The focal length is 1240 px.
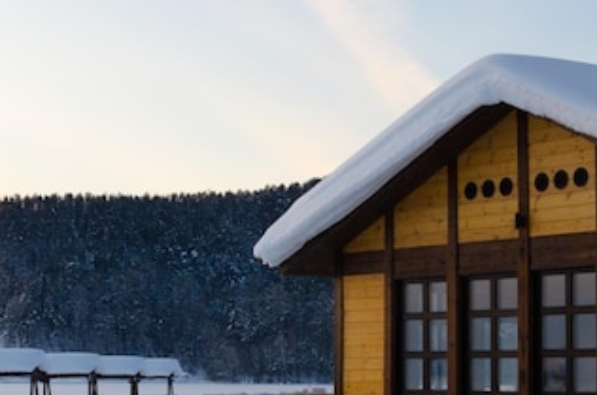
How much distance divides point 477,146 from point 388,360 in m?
2.61

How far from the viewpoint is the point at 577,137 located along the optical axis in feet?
41.4

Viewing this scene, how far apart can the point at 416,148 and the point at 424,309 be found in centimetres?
198

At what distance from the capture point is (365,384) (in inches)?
570

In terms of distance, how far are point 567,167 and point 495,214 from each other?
39.3 inches

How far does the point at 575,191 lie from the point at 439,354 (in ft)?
8.05

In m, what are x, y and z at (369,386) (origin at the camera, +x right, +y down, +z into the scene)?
(0.83, 2.20, 14.42)

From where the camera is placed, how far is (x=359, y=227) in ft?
48.1

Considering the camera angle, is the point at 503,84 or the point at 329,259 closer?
the point at 503,84

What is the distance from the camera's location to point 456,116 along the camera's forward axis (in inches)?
502

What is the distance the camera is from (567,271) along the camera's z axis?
1260 cm

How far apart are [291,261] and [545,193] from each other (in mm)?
3266

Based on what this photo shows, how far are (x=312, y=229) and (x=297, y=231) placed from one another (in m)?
0.17

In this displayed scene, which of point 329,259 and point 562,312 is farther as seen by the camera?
point 329,259

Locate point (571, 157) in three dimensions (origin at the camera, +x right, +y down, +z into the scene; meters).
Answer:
(2.76, -0.40, 12.68)

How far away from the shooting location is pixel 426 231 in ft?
45.8

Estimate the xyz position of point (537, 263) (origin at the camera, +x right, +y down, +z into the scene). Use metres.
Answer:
(2.44, 0.68, 12.77)

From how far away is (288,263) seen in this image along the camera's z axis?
14.7 meters

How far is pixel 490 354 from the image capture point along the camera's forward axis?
13.2 m

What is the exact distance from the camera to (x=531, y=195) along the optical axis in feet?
42.6
